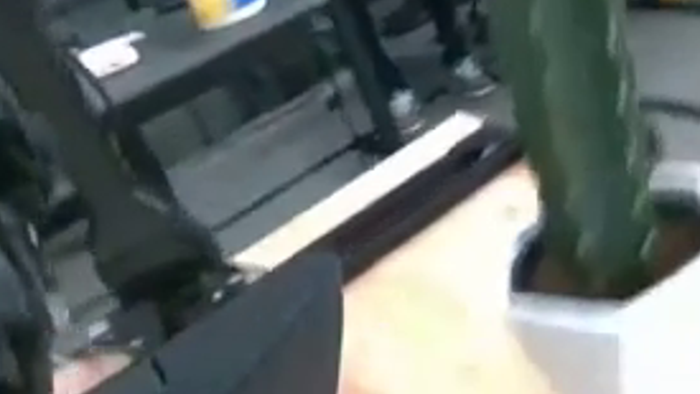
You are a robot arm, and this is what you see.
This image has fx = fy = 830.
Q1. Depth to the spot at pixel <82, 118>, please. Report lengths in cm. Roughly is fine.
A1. Roughly 65 centimetres

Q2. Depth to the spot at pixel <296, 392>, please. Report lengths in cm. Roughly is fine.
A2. Roughly 9 centimetres

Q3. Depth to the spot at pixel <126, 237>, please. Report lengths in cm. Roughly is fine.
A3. Roughly 69 centimetres

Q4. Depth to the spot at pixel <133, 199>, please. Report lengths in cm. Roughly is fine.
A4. Roughly 68 centimetres

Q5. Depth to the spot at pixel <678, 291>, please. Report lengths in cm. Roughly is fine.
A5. Roughly 40 centimetres

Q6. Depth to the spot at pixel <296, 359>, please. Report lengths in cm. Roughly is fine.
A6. Roughly 9 centimetres

